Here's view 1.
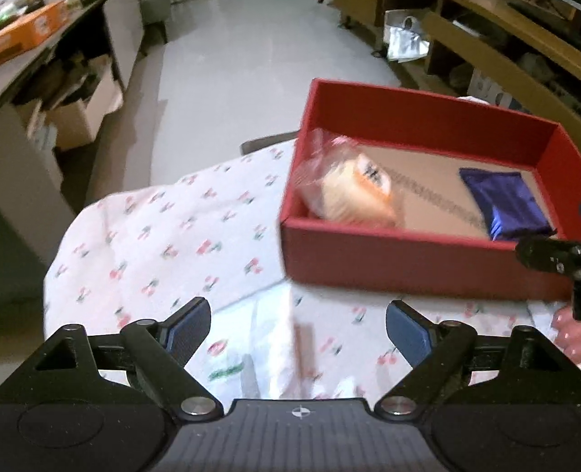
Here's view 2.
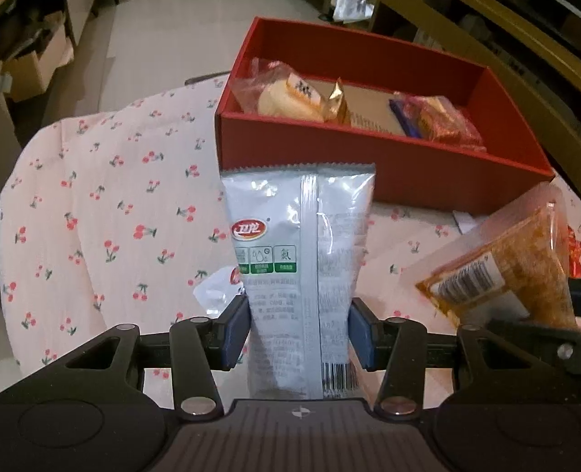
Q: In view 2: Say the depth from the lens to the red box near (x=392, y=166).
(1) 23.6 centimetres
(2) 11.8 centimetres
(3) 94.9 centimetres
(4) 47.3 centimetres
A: (1) 23.6 centimetres
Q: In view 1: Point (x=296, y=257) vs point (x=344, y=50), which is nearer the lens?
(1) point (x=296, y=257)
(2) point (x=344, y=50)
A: (1) point (x=296, y=257)
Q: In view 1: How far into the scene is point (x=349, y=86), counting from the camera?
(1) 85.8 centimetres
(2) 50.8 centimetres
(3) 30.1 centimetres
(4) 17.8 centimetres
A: (3) 30.1 centimetres
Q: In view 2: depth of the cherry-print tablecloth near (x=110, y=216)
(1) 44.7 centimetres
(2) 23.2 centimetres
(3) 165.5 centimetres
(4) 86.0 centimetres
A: (2) 23.2 centimetres
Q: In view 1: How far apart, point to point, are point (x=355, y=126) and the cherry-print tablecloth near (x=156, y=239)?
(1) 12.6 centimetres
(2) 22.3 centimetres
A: (2) 22.3 centimetres
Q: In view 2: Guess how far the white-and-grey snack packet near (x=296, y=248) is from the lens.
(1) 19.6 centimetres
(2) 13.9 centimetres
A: (2) 13.9 centimetres
